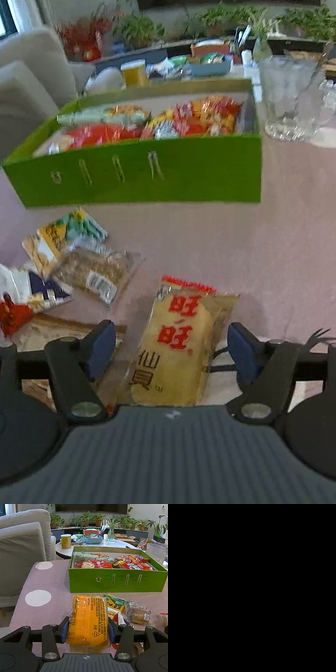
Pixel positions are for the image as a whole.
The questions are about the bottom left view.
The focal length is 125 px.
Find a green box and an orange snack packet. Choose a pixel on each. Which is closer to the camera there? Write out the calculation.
Green box: pixel (117, 582), depth ~ 31.9 cm
Orange snack packet: pixel (89, 620), depth ~ 13.1 cm
Comparison: 13.1 < 31.9
Answer: orange snack packet
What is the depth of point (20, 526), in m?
0.43
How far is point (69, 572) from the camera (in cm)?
29.9
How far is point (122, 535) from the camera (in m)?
2.42
